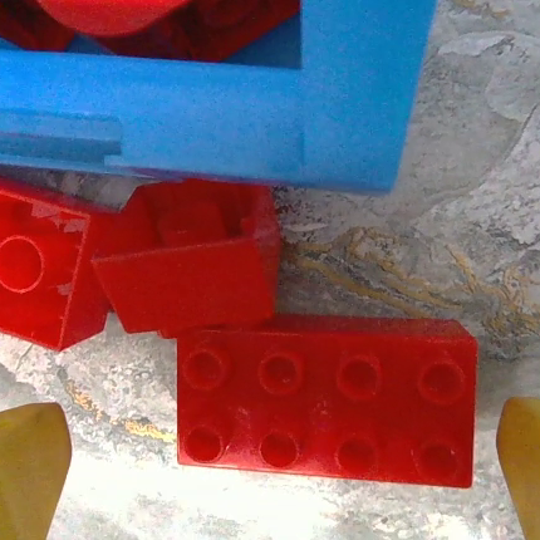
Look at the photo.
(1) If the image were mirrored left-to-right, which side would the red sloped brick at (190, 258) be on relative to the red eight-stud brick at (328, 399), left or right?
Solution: Right.
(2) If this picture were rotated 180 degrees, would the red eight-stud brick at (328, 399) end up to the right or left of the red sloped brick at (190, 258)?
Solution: Left.
